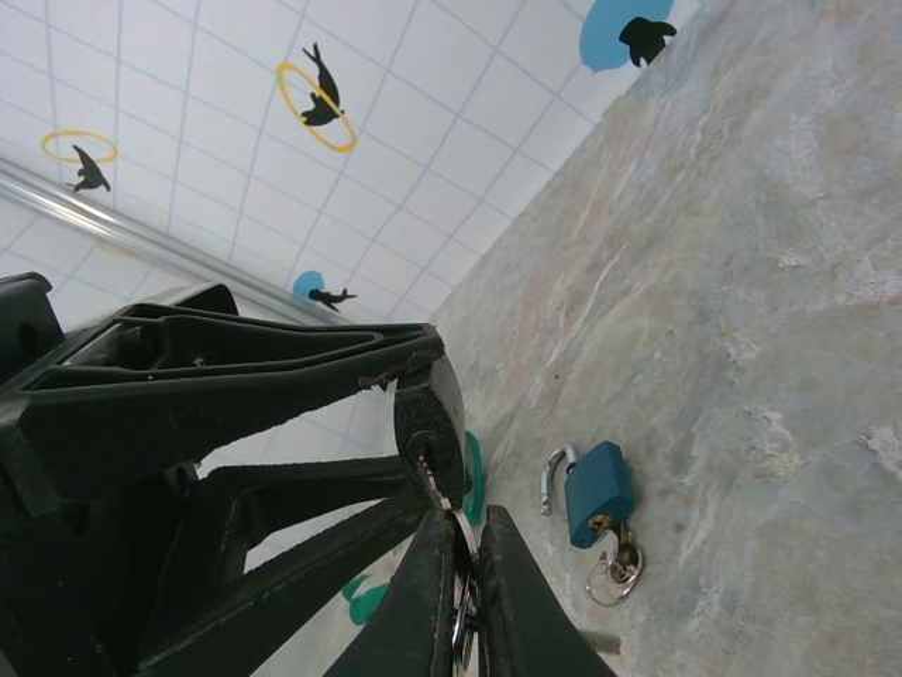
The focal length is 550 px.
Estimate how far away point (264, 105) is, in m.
0.595
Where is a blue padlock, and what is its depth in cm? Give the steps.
Position in the image: (599, 494)
Edge pixels: (584, 454), (591, 544)
Apparent size = √((591 - 584)² + (544 - 454)²) = 90 px
Actual size ≈ 4.1 cm
Distance = focal length × actual size / apparent size = 550 × 4.1 / 90 = 25.1 cm
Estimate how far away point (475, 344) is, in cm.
53.3
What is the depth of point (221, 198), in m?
0.712
